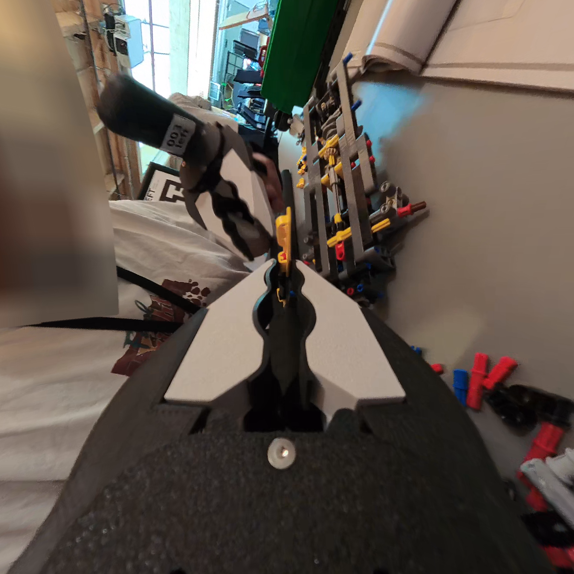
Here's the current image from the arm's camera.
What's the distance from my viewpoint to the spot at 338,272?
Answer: 182 millimetres
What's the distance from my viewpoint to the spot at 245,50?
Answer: 2984 millimetres
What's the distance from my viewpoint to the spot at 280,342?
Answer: 318 millimetres
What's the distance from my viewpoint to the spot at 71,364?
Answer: 278 millimetres
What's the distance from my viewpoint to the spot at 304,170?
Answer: 346 millimetres
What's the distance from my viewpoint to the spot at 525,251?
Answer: 100 millimetres
